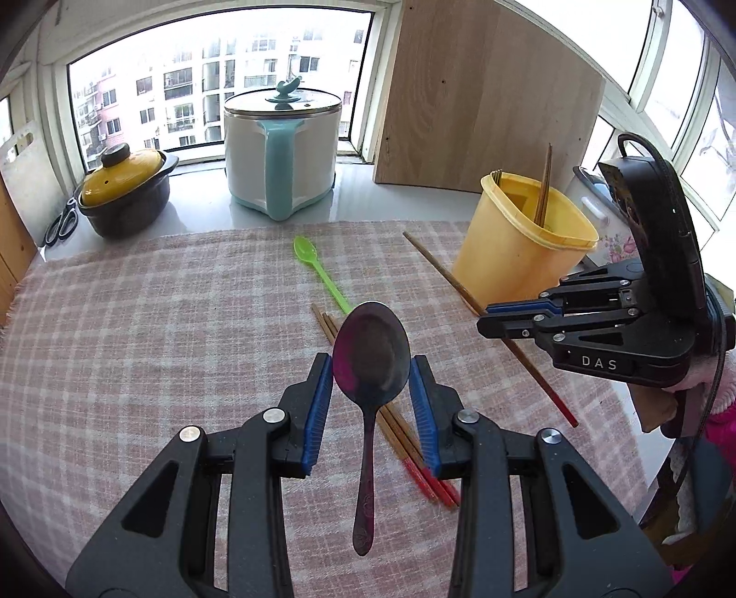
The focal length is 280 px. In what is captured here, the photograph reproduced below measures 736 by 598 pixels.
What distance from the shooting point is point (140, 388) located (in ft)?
0.62

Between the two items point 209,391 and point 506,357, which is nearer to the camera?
point 209,391

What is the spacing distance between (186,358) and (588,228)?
45.2 centimetres

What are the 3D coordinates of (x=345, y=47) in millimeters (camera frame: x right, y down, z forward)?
(-44, -446, 377)

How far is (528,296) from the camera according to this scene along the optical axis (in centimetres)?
28.3

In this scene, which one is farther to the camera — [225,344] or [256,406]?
[225,344]

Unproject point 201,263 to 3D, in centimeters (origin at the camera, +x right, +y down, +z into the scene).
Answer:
(-19.9, -3.2, 29.3)

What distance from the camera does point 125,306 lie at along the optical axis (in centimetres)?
23.3

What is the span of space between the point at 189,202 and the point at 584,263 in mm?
720

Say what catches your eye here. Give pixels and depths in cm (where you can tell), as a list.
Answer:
- yellow lid (123, 173)
- checked cloth (160, 345): 22.1 cm
- metal spoon (368, 460): 10.1 cm
- container (520, 258): 23.6 cm
- wooden board (482, 106): 40.6 cm

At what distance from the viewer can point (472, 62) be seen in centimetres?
34.3

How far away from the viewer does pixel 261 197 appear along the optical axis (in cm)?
33.8

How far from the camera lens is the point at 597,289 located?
145 mm

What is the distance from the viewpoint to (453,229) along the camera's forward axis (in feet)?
1.39

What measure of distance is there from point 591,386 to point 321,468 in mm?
342

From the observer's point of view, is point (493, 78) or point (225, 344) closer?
point (225, 344)

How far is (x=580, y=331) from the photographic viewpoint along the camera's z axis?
0.390 feet

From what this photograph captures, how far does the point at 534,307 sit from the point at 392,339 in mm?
113
